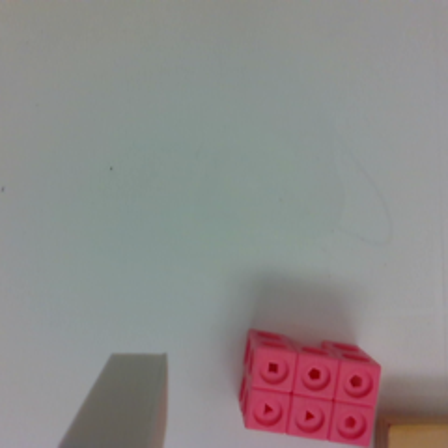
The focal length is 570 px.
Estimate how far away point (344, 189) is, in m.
0.30
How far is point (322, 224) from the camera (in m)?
0.30
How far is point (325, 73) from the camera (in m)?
0.30
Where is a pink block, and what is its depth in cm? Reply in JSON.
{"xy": [308, 422], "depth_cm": 27.0}
